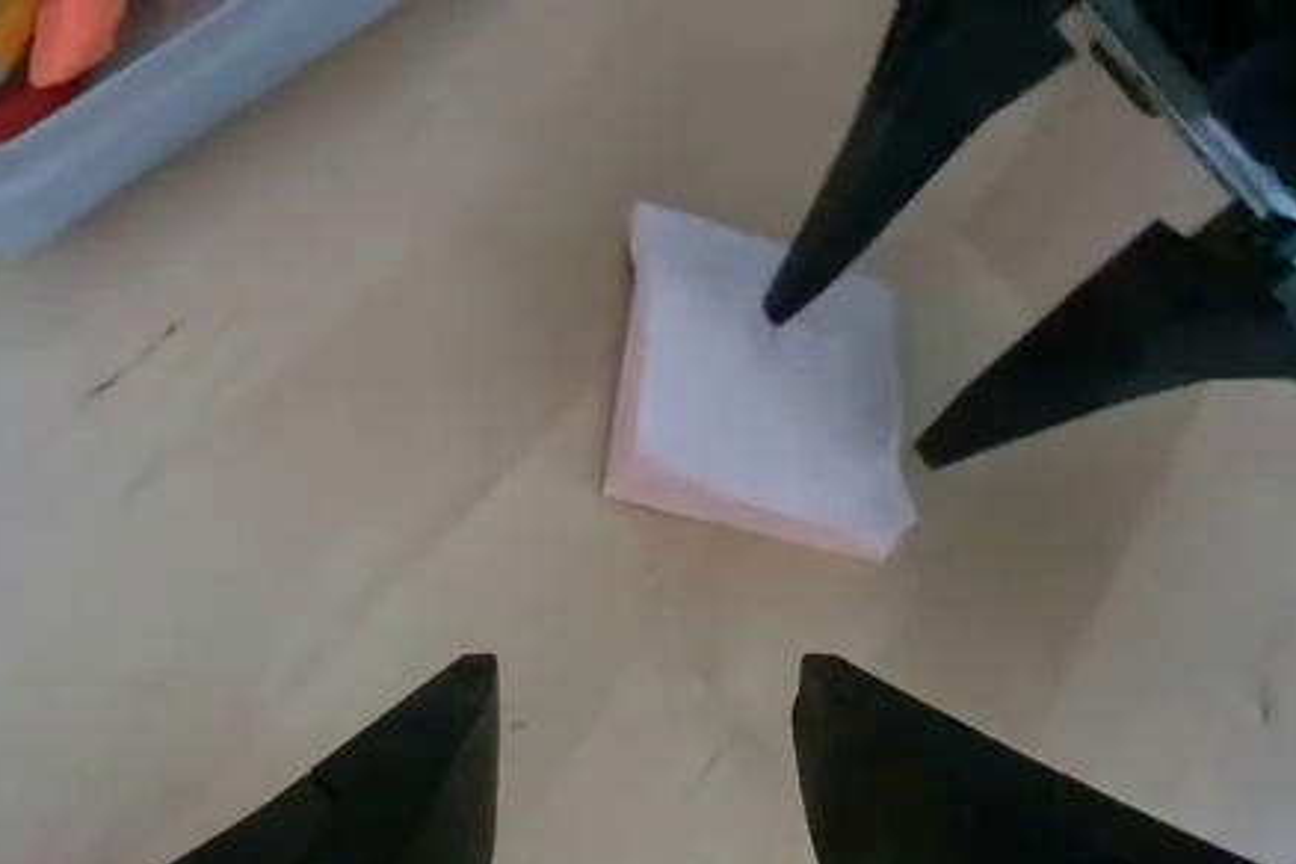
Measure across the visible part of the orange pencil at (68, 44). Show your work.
Real size: about 1.4 cm
Edges: (34, 44), (116, 44)
Apparent size = 116 - 34 = 82 px
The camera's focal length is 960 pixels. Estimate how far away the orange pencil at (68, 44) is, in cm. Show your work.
Depth = focal length * real size / apparent size = 960 * 1.4 / 82 = 16.4 cm
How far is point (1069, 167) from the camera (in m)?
0.32
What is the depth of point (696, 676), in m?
0.22
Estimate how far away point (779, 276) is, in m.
0.21
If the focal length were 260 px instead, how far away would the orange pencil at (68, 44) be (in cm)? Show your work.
Depth = focal length * real size / apparent size = 260 * 1.4 / 82 = 4.4 cm
